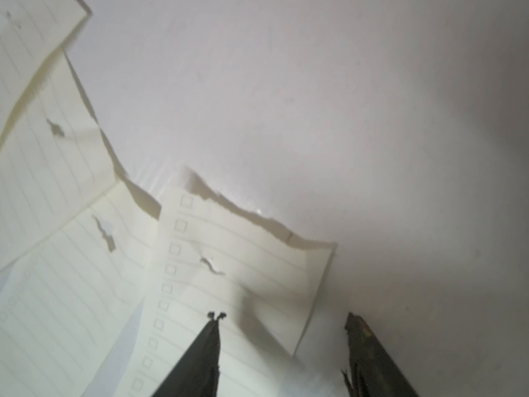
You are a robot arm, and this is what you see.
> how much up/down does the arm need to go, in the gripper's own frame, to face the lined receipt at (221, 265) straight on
up by 1.5cm
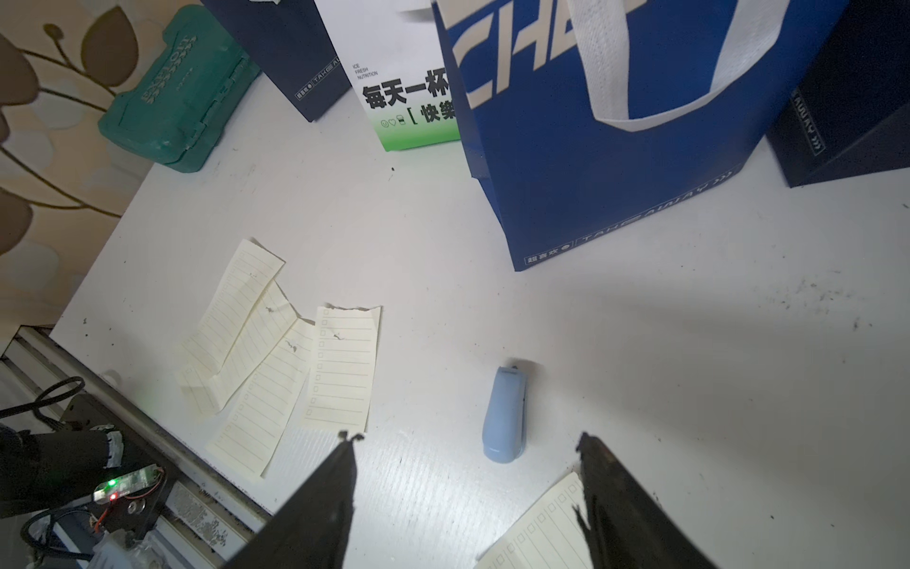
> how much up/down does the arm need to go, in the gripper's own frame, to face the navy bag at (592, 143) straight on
up by 7.0cm
